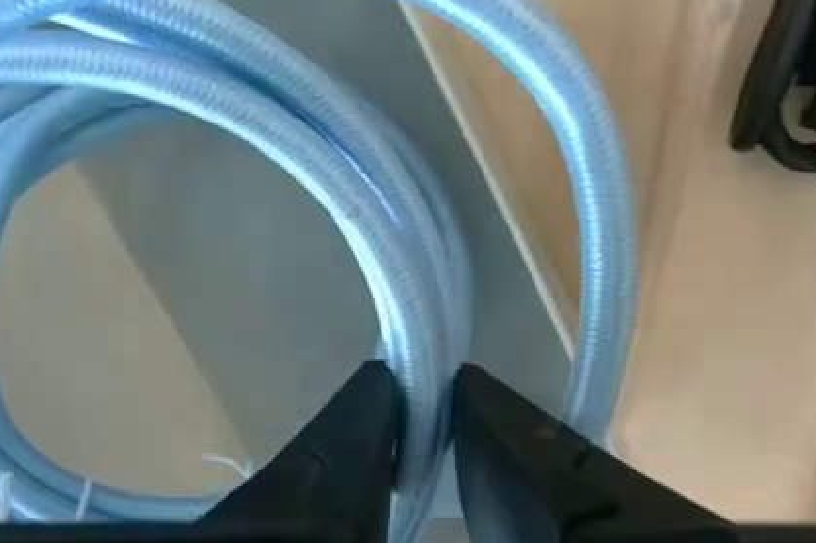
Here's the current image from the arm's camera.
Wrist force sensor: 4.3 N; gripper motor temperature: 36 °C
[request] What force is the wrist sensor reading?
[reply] 4.3 N
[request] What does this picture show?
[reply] It shows a coil of light blue braided tubing between the black fingers of a gripper.
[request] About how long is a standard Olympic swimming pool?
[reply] An Olympic swimming pool is 50 metres long.
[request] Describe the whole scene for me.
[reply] A coil of shiny, translucent blue tubing with a braided texture lies over a grey surface and a light tan one. Two black gripper fingers reach in from the bottom, on either side of part of the coil. Part of a black looped object shows at the top right.
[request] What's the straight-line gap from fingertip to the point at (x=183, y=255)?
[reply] 9.8 centimetres.
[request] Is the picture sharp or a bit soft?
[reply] A bit soft and blurry
